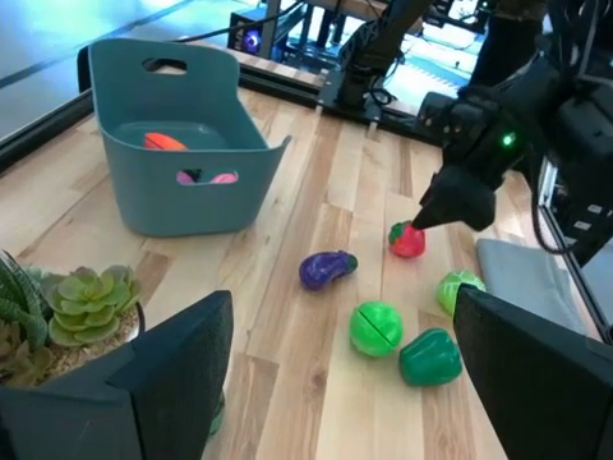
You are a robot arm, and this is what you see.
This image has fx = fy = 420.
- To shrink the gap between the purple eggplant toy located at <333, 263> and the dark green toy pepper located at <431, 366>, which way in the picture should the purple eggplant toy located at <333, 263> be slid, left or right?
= right
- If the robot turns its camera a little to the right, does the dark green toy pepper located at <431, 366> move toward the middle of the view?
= yes
